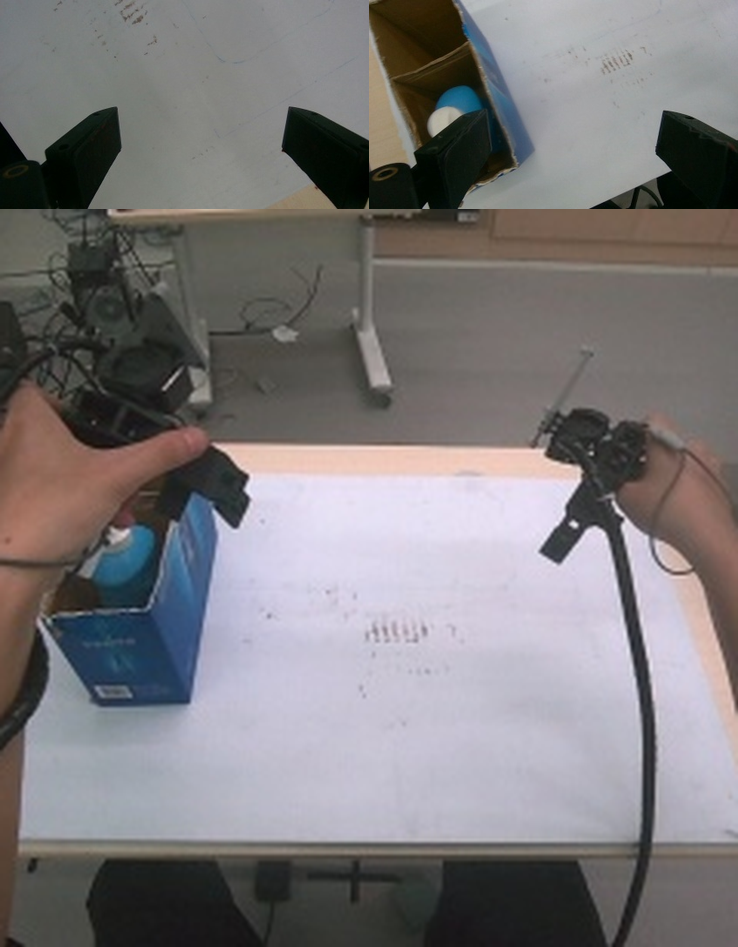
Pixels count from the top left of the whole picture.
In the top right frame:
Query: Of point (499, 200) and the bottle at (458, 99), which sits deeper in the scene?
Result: point (499, 200)
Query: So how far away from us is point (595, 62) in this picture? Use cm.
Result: 38.3 centimeters.
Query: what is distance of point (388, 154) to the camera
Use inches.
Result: About 14.3 inches from the camera.
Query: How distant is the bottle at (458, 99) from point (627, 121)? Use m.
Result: Close to 0.301 meters.
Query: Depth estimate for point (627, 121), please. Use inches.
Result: I'd say 14.6 inches.
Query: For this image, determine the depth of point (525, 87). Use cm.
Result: Maybe 37.6 centimeters.
